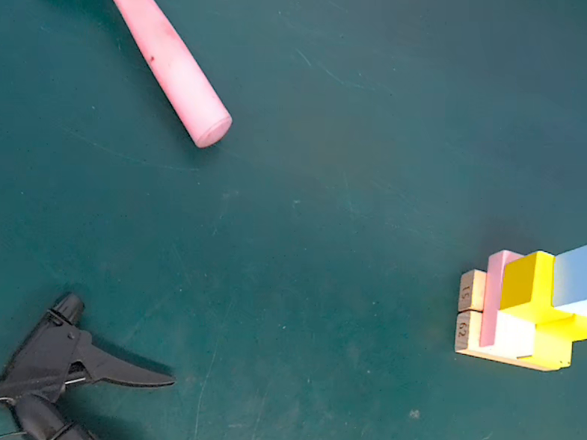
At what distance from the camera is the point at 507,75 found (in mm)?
419

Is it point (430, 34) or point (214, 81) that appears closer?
point (214, 81)

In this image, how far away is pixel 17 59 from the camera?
30.4 cm

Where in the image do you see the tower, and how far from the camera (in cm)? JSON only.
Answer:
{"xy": [530, 312], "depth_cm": 31.0}

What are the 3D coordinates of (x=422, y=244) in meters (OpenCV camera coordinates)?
(0.087, 0.020, 0.353)

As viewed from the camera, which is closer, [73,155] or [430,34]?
[73,155]

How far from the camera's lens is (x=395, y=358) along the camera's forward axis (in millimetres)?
321

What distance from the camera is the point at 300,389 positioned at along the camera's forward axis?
295 mm

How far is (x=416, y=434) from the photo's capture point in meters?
0.310

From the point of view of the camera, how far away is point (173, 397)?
271mm

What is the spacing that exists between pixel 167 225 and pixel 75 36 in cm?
11.4

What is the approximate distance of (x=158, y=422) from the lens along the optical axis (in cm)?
26.3

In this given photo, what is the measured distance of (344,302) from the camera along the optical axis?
32.2 cm

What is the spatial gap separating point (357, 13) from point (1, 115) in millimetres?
238

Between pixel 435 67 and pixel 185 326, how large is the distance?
25.1 centimetres

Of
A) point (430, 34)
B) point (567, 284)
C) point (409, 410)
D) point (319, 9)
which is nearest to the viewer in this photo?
point (567, 284)

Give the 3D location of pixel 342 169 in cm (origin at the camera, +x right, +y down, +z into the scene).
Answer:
(3.1, -2.6, 35.0)

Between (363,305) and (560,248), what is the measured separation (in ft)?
0.553
